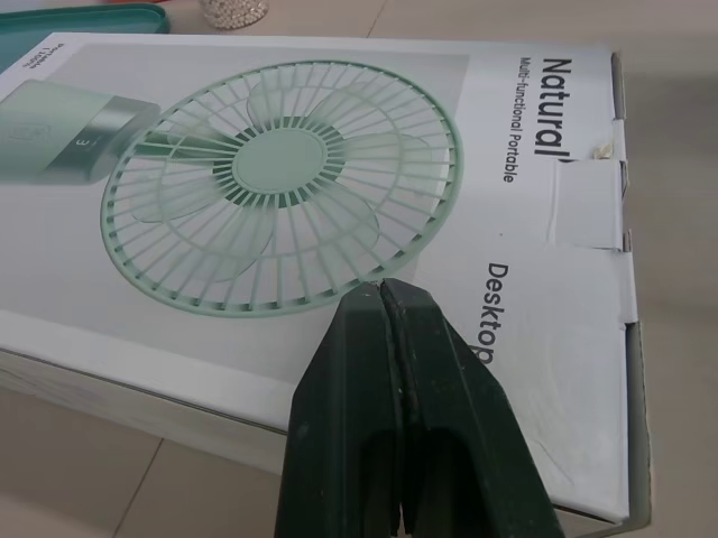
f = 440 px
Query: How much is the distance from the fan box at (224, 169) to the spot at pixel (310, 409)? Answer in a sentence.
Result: A straight line from the fan box at (224, 169) to the spot at pixel (310, 409) would be 106 mm long.
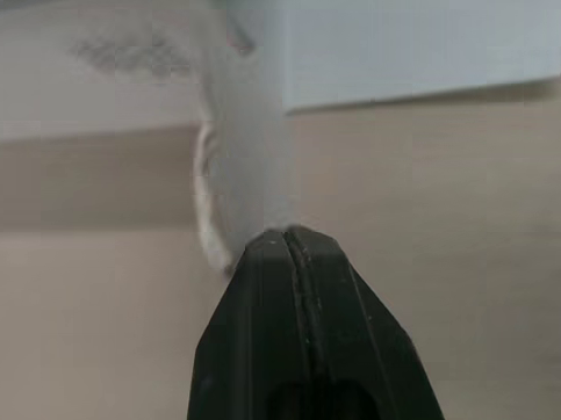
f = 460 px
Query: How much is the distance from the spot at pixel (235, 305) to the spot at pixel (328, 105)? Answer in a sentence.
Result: A straight line from the spot at pixel (235, 305) to the spot at pixel (328, 105) would be 116 mm long.
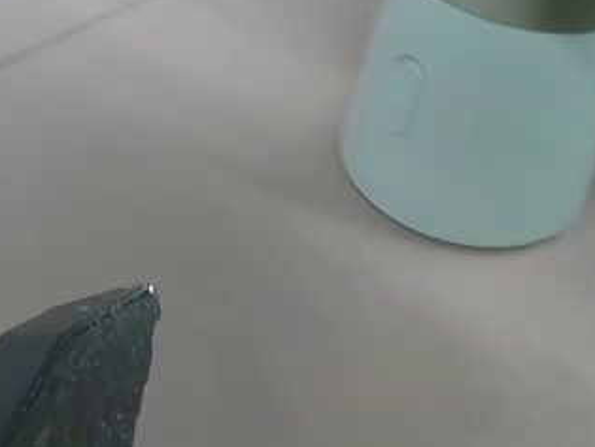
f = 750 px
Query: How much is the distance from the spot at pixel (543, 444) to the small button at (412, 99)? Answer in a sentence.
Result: A straight line from the spot at pixel (543, 444) to the small button at (412, 99) would be 99 mm long.
